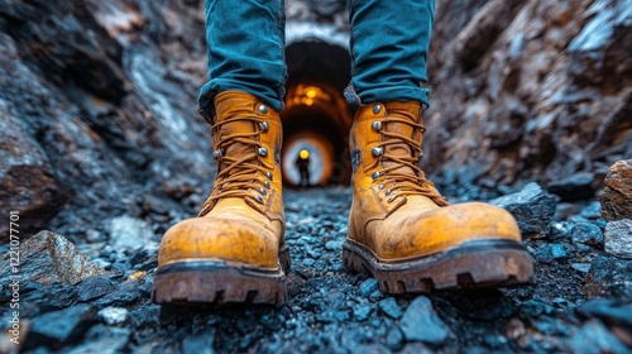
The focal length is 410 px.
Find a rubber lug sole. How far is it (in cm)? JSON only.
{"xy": [446, 267], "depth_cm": 37.5}
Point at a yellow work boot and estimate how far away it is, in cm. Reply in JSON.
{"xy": [233, 218], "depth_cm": 42.5}
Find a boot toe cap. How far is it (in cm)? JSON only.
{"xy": [444, 230], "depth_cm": 38.8}
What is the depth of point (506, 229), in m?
0.380
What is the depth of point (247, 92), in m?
0.494
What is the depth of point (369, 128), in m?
0.525
